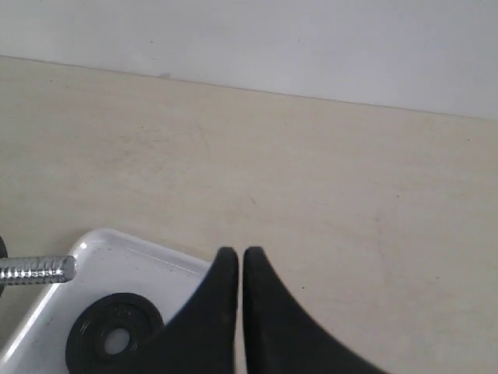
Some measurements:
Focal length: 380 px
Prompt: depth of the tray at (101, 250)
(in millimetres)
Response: 444mm

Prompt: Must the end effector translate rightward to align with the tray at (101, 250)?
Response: No

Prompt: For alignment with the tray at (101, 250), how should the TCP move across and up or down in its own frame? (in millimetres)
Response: 165mm left, 170mm down

